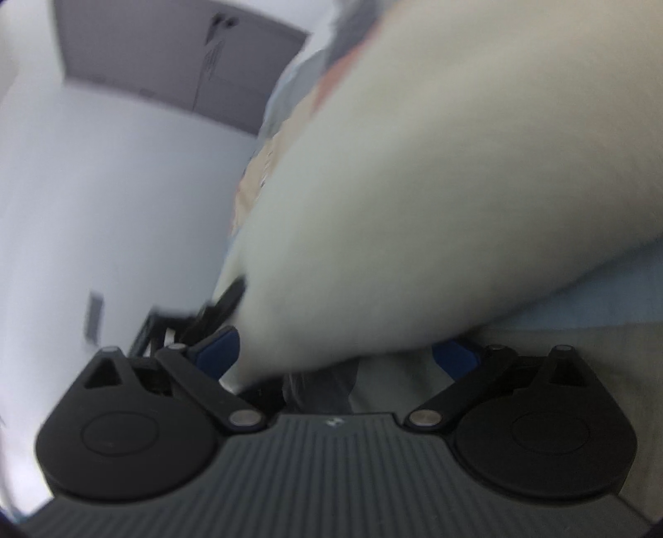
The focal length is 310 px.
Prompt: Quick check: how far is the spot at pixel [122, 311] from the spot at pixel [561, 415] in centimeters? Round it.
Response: 194 centimetres

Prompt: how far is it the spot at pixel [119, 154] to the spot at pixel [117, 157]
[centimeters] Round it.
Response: 3 centimetres

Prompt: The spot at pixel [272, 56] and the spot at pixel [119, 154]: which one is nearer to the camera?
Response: The spot at pixel [272, 56]

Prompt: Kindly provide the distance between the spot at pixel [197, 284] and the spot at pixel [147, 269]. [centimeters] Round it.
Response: 32 centimetres

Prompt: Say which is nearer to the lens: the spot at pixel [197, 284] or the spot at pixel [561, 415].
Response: The spot at pixel [561, 415]

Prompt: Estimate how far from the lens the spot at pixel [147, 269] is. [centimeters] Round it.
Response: 156 centimetres

